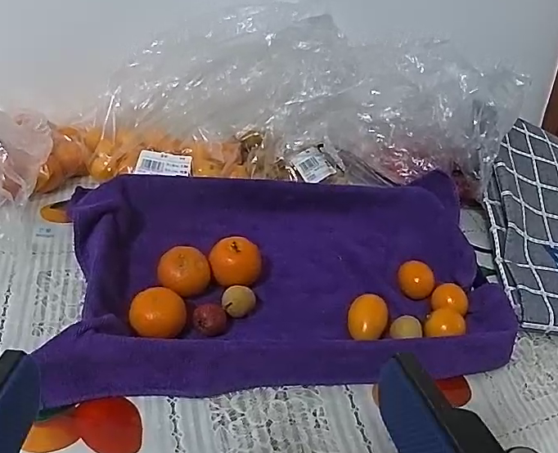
The straight-line distance between the surface at 13,226 and the surface at 470,370 is 41.7 cm.
The straight-line distance between the surface at 19,399 and the surface at 518,421 is 36.7 cm.
The straight-line distance between the surface at 126,210 and the surface at 87,254 is 5.9 cm.
When the surface at 13,226 and the surface at 518,421 are compared by distance to the camera, the closer is the surface at 518,421.
The surface at 126,210 lies at roughly 42.7 cm from the camera.
As far as I can tell, the surface at 19,399 is 9.4 cm from the camera.
Between the surface at 431,45 and the surface at 87,254, the nearer to the camera turns out to be the surface at 87,254.
